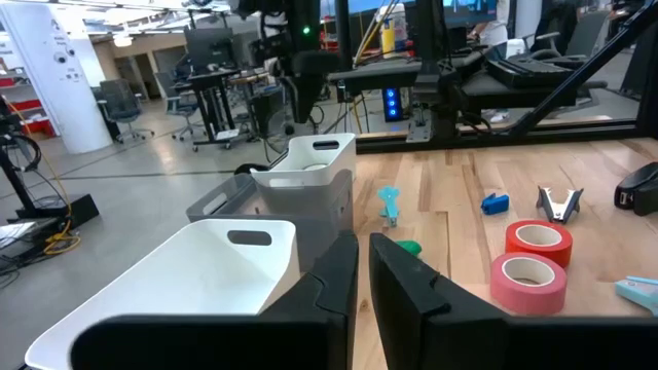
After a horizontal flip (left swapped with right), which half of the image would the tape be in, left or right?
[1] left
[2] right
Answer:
1
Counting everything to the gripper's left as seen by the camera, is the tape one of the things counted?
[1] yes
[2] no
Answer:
2
